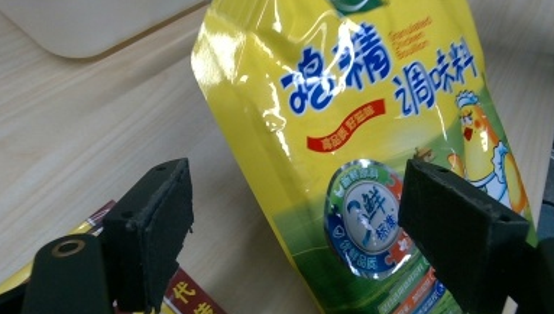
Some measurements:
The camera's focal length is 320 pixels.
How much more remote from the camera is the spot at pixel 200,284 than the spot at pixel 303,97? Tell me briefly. Close to 2.5 centimetres.
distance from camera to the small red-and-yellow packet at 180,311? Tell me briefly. I'd say 10.9 centimetres.
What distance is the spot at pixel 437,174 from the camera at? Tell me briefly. 8.2 centimetres, roughly.
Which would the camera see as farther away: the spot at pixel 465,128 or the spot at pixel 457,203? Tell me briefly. My answer is the spot at pixel 465,128.
